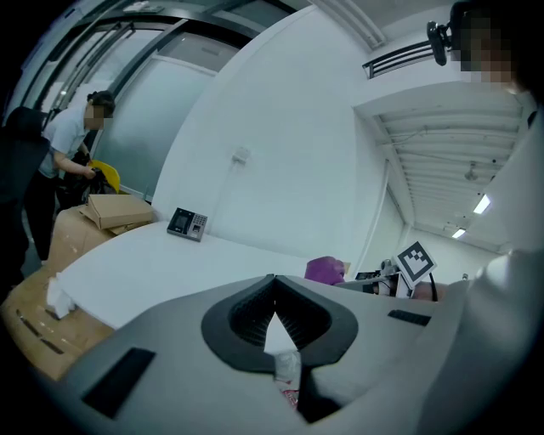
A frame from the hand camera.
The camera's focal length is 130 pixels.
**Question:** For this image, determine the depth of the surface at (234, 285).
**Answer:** It's about 0.08m away.

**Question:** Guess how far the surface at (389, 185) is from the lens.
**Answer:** Somewhere near 2.19m.

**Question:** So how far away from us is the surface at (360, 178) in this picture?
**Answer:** I'd estimate 1.34m.

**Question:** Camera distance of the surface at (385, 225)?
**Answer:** 2.44m.

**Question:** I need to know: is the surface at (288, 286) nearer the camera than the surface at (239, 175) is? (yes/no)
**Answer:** yes

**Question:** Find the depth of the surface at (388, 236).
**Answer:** Around 2.74m.

